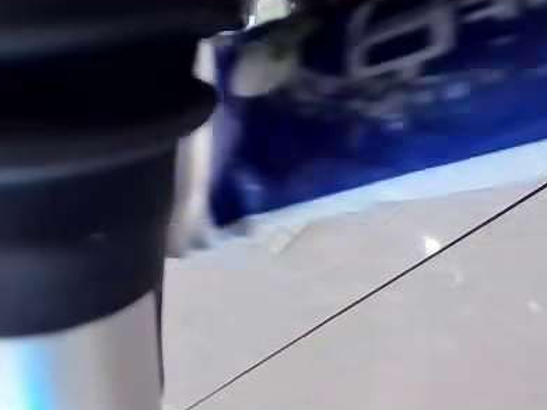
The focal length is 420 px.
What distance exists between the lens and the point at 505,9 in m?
0.082

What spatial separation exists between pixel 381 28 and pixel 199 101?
4.8 cm

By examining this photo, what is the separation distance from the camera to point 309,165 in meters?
0.090

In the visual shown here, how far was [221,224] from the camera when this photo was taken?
0.087m

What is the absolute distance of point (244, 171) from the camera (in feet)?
0.287

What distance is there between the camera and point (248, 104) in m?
0.093

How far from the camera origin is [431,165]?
0.274 feet

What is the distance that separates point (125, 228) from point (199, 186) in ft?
0.094

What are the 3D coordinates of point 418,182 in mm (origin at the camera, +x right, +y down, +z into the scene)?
(29, -4, 85)

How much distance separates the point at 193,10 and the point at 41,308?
0.046 meters

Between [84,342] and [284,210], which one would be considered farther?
[284,210]

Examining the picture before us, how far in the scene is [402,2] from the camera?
0.089m

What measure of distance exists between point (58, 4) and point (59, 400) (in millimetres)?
56

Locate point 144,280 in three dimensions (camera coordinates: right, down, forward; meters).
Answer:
(-0.021, 0.012, 0.068)

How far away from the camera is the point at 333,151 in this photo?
0.091 m

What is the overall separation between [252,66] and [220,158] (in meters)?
0.024

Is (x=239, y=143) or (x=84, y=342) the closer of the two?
(x=84, y=342)

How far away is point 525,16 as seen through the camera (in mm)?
81

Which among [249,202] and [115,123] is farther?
[249,202]

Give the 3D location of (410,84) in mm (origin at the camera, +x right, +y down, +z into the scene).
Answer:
(28, -24, 88)
